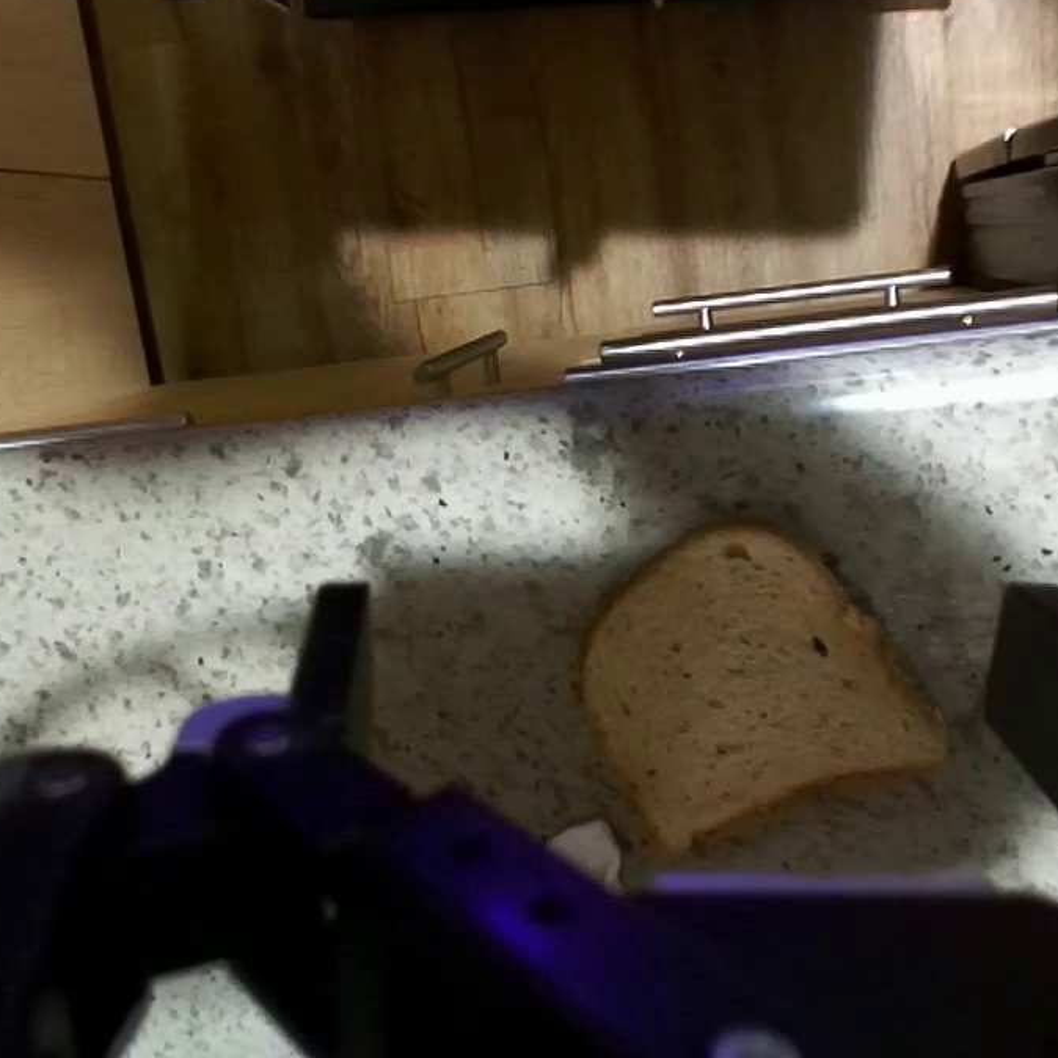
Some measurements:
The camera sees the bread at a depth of 34.9 cm.
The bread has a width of 9.2 cm.
